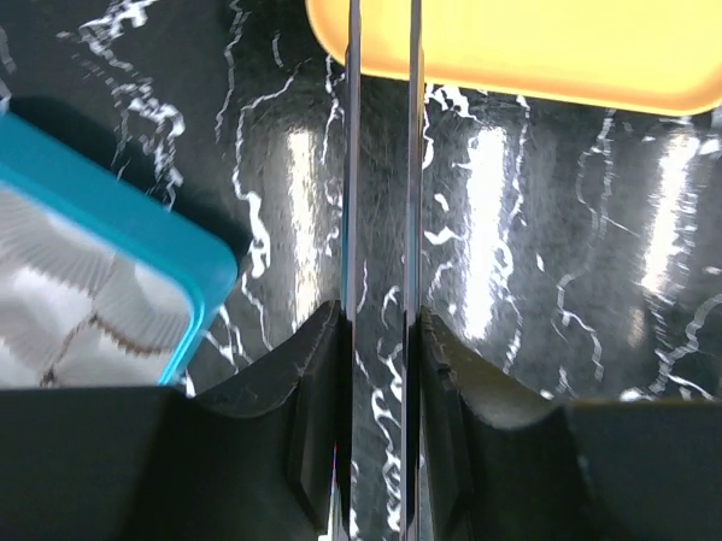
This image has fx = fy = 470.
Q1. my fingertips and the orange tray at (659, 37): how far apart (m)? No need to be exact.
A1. 0.20

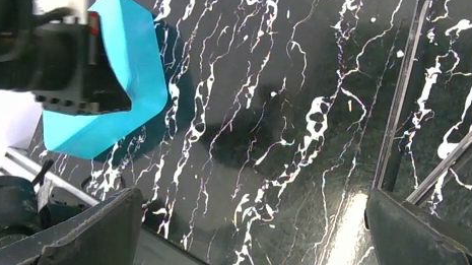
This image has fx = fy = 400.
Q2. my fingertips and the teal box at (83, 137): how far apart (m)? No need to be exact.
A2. 0.45

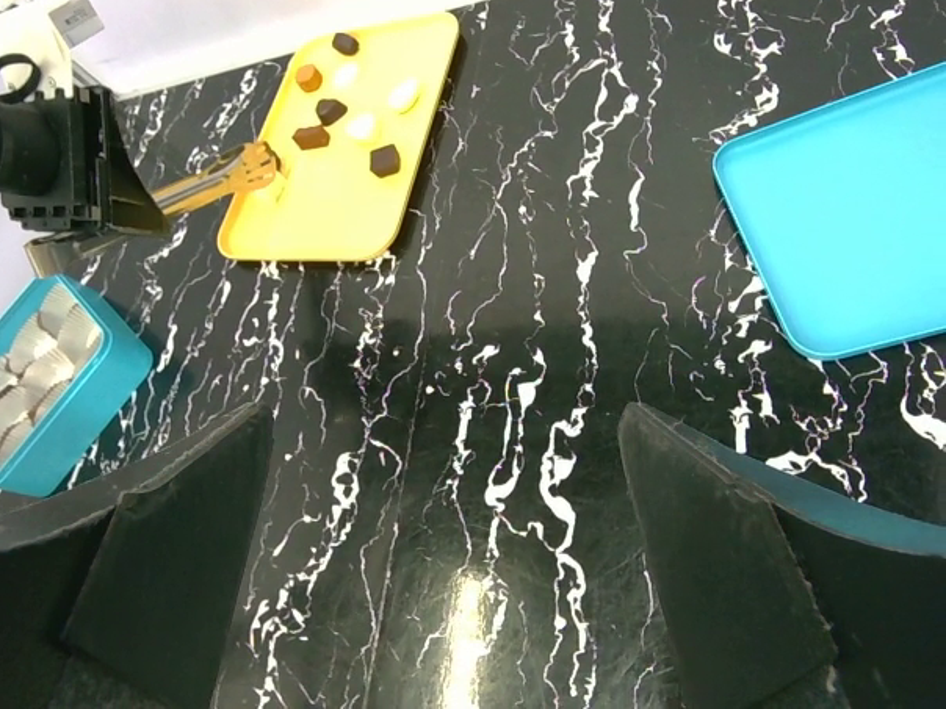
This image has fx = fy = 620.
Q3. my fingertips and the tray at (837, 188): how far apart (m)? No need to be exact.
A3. 0.41

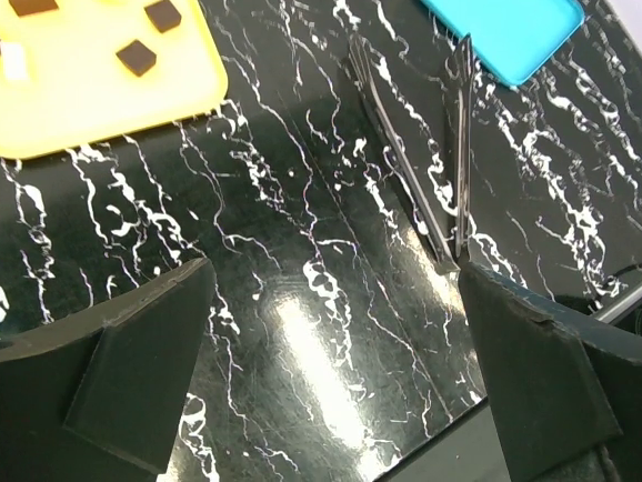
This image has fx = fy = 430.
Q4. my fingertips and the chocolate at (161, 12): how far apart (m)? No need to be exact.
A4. 0.40

